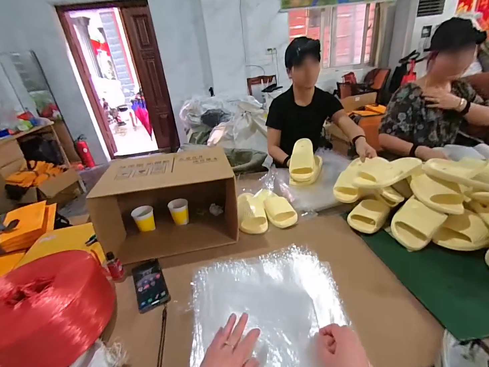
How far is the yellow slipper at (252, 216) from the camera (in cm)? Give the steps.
Edges: (250, 193), (250, 234)
Physical size across the line of sight ≈ 15.5 cm
Apparent size = 234 - 193 = 41 px
Focal length ≈ 240 px
Distance from the camera = focal length · physical size / apparent size = 240 · 15.5 / 41 = 90.7 cm
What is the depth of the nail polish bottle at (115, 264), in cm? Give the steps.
Edges: (107, 252), (120, 279)
Physical size across the line of sight ≈ 8.5 cm
Apparent size = √((120 - 107)² + (279 - 252)²) = 30 px
Distance from the camera = focal length · physical size / apparent size = 240 · 8.5 / 30 = 68.0 cm
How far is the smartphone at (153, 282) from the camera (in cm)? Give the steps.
Edges: (142, 263), (156, 307)
Physical size across the line of sight ≈ 12.6 cm
Apparent size = √((156 - 142)² + (307 - 263)²) = 46 px
Distance from the camera = focal length · physical size / apparent size = 240 · 12.6 / 46 = 65.7 cm
